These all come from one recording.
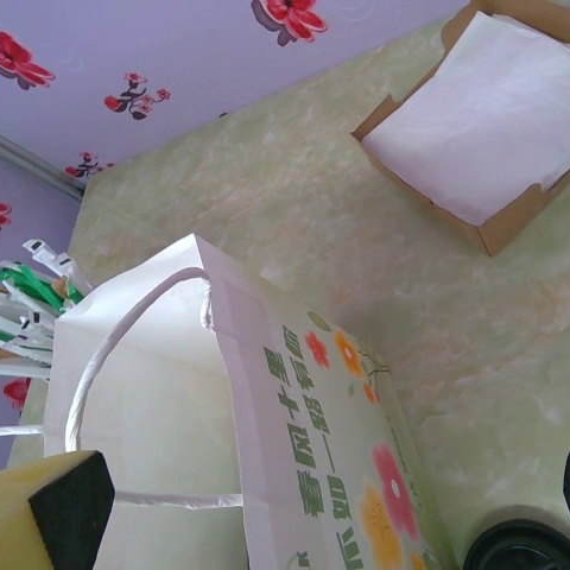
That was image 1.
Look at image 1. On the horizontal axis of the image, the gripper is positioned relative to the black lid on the left.
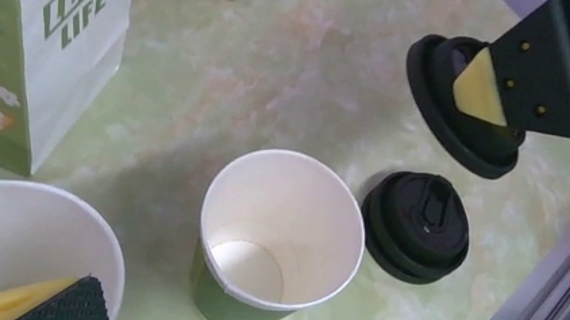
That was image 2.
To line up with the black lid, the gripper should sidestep right.
